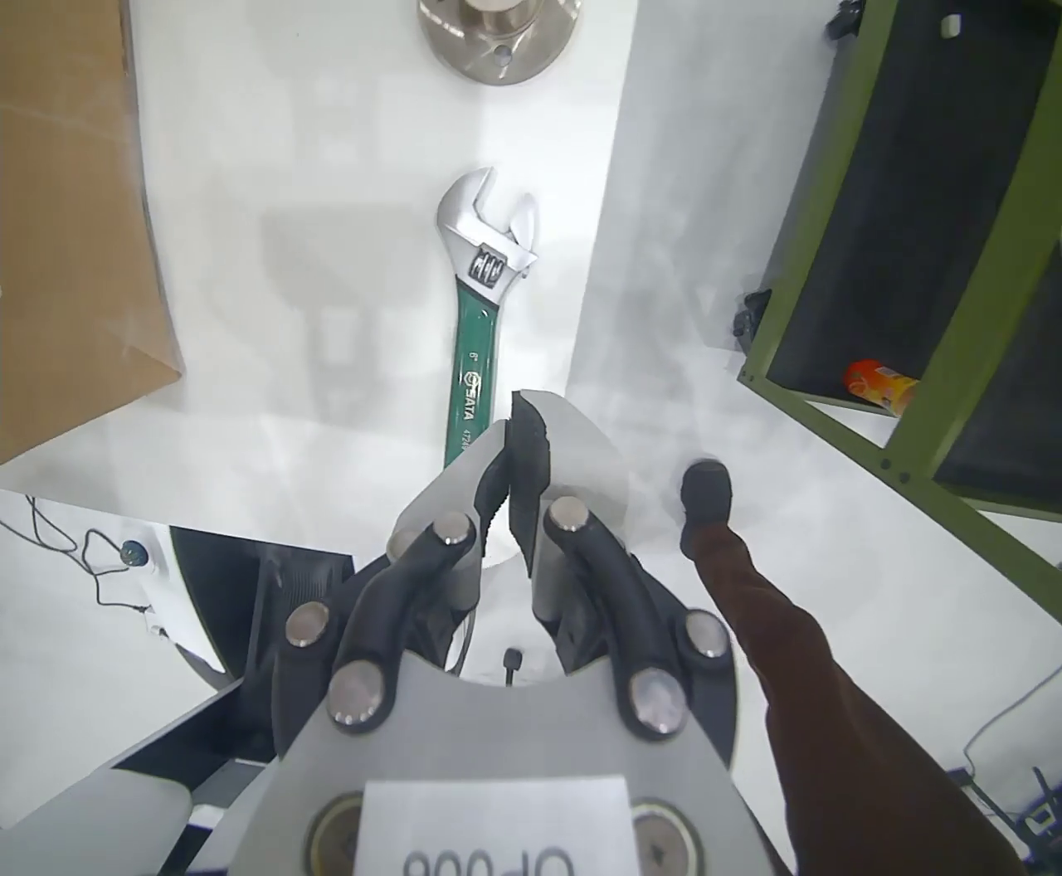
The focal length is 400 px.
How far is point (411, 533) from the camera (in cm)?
8.6
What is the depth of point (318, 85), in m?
0.14
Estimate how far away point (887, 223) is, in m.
0.56
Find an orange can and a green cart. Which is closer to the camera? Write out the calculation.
Orange can: at (879, 384), depth: about 60.4 cm
Green cart: at (912, 206), depth: about 54.5 cm
Comparison: 54.5 < 60.4
Closer: green cart
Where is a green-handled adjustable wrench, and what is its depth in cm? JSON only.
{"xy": [482, 330], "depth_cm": 17.2}
